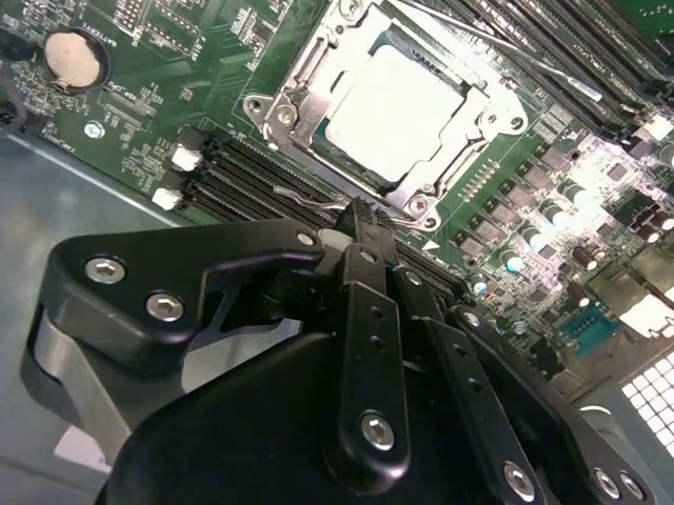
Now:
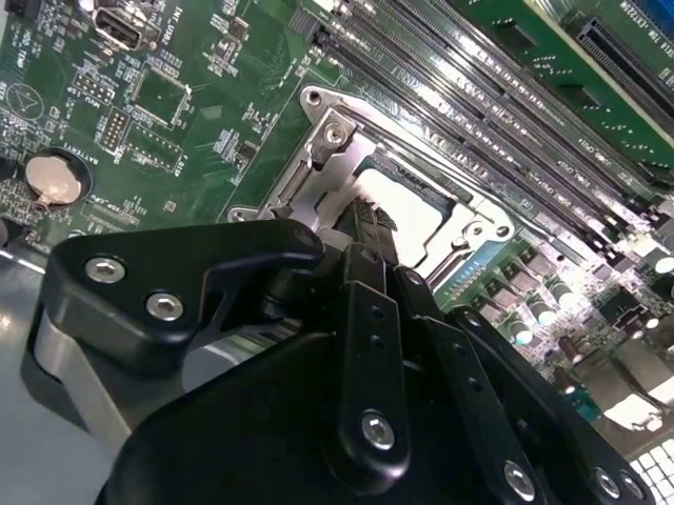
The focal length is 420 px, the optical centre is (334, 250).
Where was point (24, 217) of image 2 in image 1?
[42, 106]
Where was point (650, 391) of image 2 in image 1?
[666, 293]
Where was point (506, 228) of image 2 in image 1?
[519, 120]
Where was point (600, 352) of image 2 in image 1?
[615, 265]
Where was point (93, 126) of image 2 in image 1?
[112, 4]
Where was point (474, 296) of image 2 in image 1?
[488, 198]
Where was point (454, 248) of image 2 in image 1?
[468, 141]
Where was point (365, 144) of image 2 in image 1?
[381, 20]
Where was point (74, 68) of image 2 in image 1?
out of view
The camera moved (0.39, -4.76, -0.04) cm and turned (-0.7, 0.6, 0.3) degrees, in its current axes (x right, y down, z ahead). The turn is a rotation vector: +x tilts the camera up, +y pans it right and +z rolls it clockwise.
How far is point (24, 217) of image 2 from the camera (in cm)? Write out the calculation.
Match in image 1: (42, 106)
Lens distortion: small
Without the rotation = (42, 106) rotated by (0.7, -0.6, -0.3) degrees = (33, 101)
Parallax in y = 101 - 217 = -116 px
Pixels from centre = 101 - 250 = -149 px
Depth = (focal length * move down - pixels from centre * move ahead) / parallax = (420 * (-4.76) - (-149) * (-0.04)) / (-116) = (-1999.2 - 5.96) / (-116) = -2005.16 / (-116) = 17.3 cm
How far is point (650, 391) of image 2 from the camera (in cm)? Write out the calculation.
Match in image 1: (666, 293)
Lens distortion: small
Without the rotation = (666, 293) rotated by (0.7, -0.6, -0.3) degrees = (659, 286)
Parallax in y = 286 - 391 = -105 px
Pixels from centre = 286 - 250 = 36 px
Depth = (focal length * move down - pixels from centre * move ahead) / parallax = (420 * (-4.76) - 36 * (-0.04)) / (-105) = (-1999.2 - (-1.44)) / (-105) = -1997.76 / (-105) = 19.0 cm
